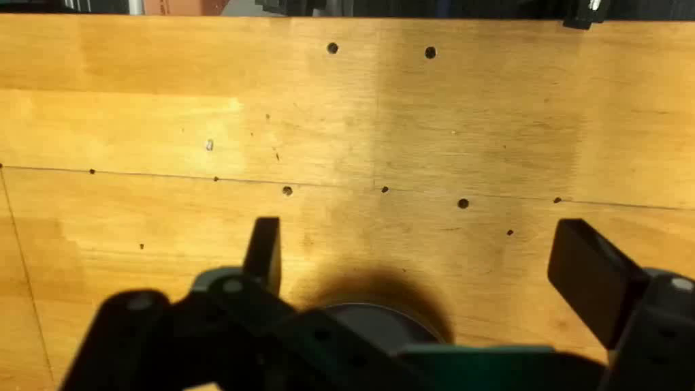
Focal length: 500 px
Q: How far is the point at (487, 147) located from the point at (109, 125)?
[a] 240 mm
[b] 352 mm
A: [b] 352 mm
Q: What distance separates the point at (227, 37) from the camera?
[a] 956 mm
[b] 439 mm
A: [b] 439 mm
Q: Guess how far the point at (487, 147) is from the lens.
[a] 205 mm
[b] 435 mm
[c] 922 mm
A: [b] 435 mm
